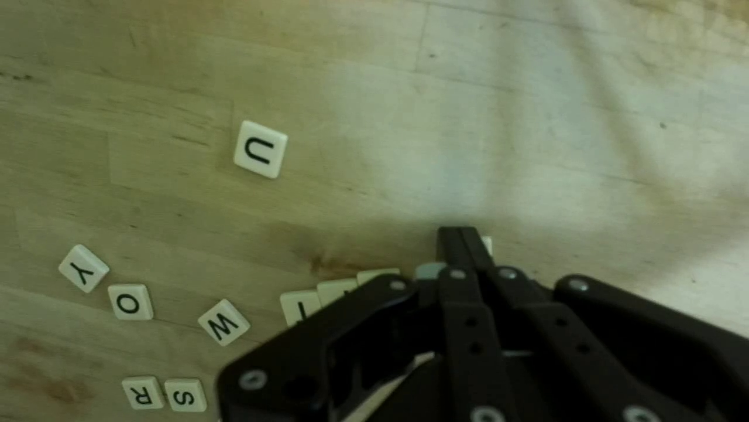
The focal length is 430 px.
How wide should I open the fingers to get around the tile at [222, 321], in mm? 19
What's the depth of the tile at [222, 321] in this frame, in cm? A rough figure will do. 20
